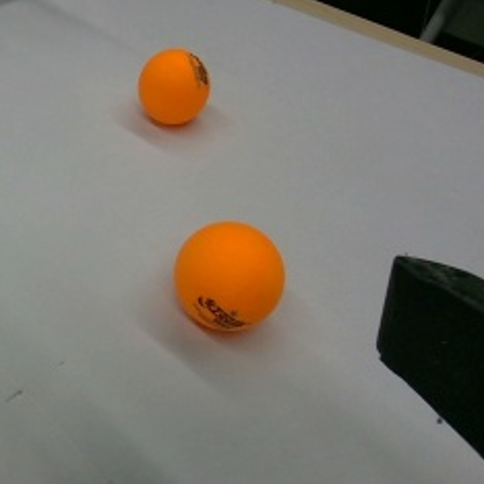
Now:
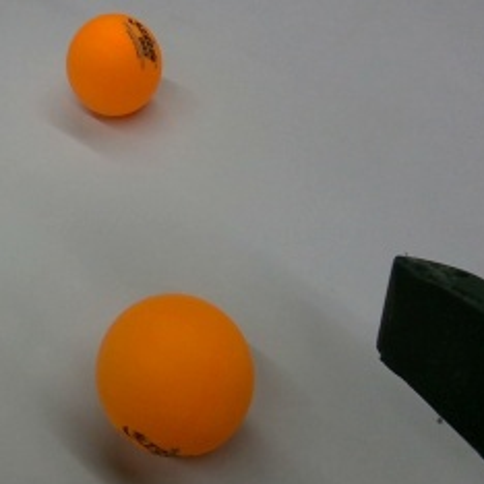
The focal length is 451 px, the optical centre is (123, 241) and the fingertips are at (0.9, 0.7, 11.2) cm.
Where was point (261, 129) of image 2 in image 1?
[282, 144]
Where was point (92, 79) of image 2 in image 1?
[157, 94]
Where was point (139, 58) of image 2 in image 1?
[196, 81]
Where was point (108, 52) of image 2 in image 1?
[173, 75]
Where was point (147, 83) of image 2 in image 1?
[200, 100]
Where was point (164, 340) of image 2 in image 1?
[228, 242]
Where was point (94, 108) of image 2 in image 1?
[155, 117]
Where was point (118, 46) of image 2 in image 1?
[181, 71]
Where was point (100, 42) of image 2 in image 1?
[167, 67]
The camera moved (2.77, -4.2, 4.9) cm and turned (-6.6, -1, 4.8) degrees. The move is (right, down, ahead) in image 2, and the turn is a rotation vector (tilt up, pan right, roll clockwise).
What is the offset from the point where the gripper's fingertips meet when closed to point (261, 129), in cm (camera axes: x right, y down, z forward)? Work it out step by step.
In image 1: (282, 144)
Lens distortion: small
Corrected for the turn = (282, 144) rotated by (6.6, 1, -4.8) degrees = (285, 73)
Shift in y = 73 - 129 = -56 px
Pixels from centre = 73 - 241 = -168 px
Depth = (focal length × move down - pixels from centre × move ahead) / shift = (451 × (-4.2) - (-168) × 4.9) / (-56) = (-1894.2 - (-823.2)) / (-56) = -1071 / (-56) = 19.1 cm
Right of the camera = (x - centre x) × depth / focal length = (261 - 123) × 19.1 / 451 = 5.8 cm
Down from the camera = (y - centre y) × depth / focal length = (129 - 241) × 19.1 / 451 = -4.7 cm
Offset = (right, down, depth) - fingertips = (5.8, -4.7, 19.1) - (0.9, 0.7, 11.2) = (4.9, -5.4, 7.9) cm
Between the fingers? no
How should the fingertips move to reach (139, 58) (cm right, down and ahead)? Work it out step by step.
In image 1: (196, 81)
Lens distortion: small
Corrected for the turn = (196, 81) rotated by (6.6, 1, -4.8) degrees = (191, 13)
Shift in x = 191 - 139 = 52 px
Pixels from centre = 191 - 123 = 68 px
Depth = (focal length × move right - pixels from centre × move ahead) / shift = (451 × 2.77 - 68 × 4.9) / 52 = (1249.27 - 333.2) / 52 = 916.07 / 52 = 17.6 cm
Right of the camera = (x - centre x) × depth / focal length = (139 - 123) × 17.6 / 451 = 0.6 cm
Down from the camera = (y - centre y) × depth / focal length = (58 - 241) × 17.6 / 451 = -7.1 cm
Offset = (right, down, depth) - fingertips = (0.6, -7.1, 17.6) - (0.9, 0.7, 11.2) = (-0.3, -7.8, 6.4) cm
Between the fingers? no
